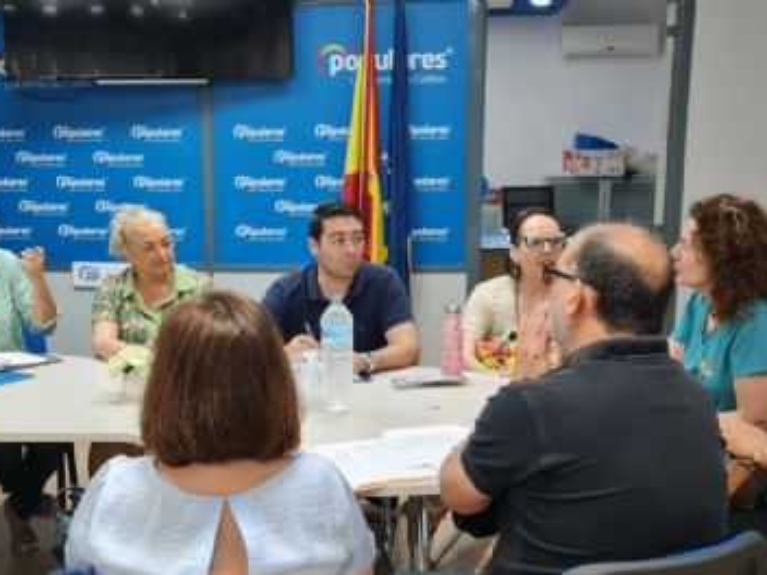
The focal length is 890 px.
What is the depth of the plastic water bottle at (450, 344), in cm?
272.1
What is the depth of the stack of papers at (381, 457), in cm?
202.9
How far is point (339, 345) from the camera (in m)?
2.551
